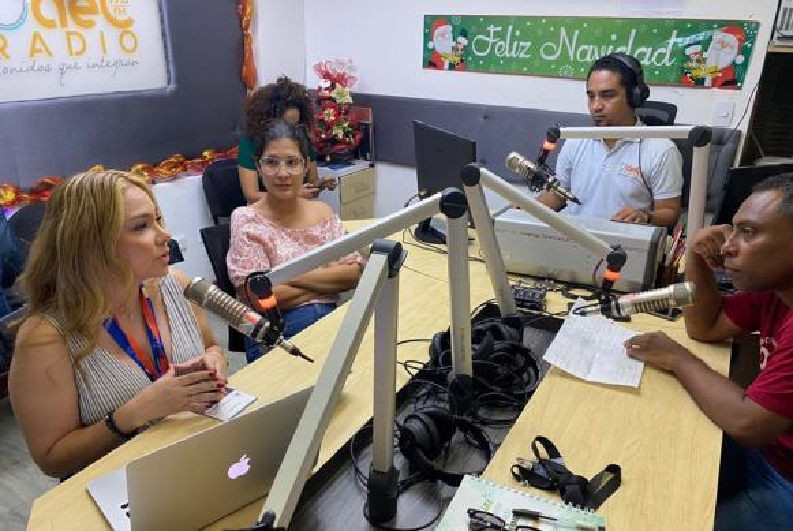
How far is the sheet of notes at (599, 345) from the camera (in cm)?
144.2
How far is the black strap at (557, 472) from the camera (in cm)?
102.7
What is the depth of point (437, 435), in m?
1.11
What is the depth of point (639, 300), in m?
1.09
